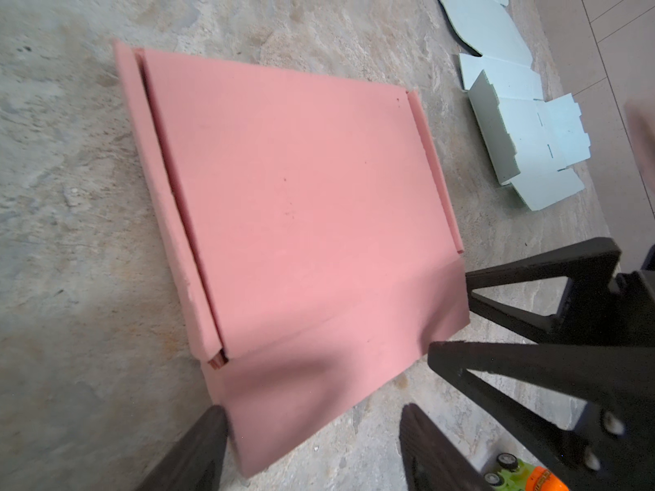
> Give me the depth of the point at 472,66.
The point at 472,66 sits about 32.6 cm away.
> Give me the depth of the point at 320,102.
The point at 320,102 sits about 13.5 cm away.
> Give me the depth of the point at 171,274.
The point at 171,274 sits about 11.9 cm away.
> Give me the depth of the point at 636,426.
The point at 636,426 sits about 9.0 cm away.
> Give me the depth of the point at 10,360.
The point at 10,360 sits about 8.6 cm away.
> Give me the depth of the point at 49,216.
The point at 49,216 sits about 10.1 cm away.
